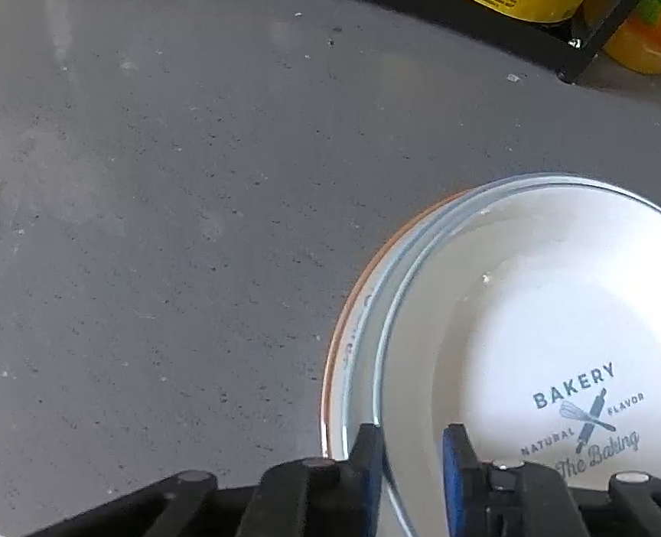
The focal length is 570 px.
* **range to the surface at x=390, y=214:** 25 cm
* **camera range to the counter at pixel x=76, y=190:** 23 cm
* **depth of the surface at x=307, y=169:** 25 cm
